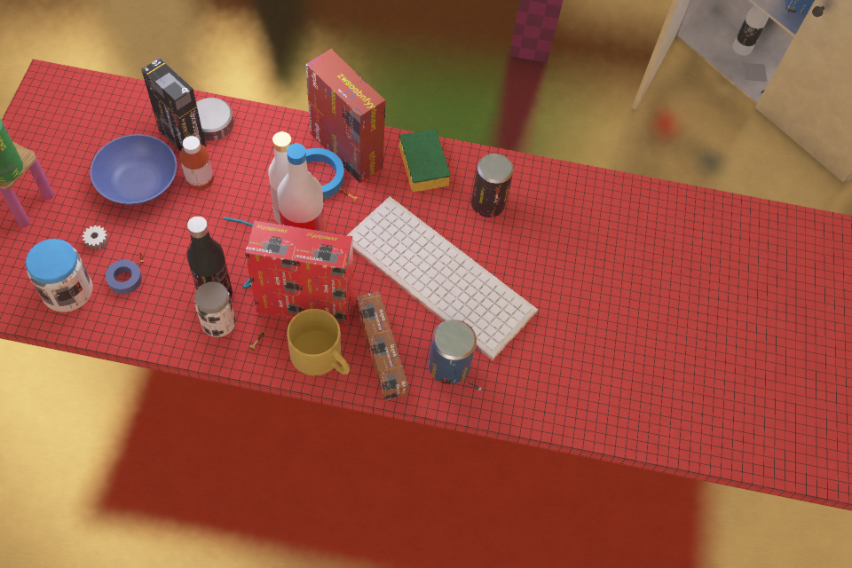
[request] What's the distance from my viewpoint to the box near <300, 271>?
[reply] The camera is 1.57 metres from the box near <300, 271>.
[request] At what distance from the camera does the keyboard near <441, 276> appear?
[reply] Looks like 1.77 metres.
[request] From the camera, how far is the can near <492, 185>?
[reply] 1.76 metres.
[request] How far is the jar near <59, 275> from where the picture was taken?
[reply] That's 1.61 metres.
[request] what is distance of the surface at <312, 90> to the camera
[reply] 1.79 metres, roughly.
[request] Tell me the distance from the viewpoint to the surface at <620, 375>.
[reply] I'd say 1.71 metres.
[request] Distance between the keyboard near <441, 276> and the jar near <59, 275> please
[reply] Around 0.65 metres.
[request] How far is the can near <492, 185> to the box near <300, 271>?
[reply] Roughly 0.40 metres in a straight line.
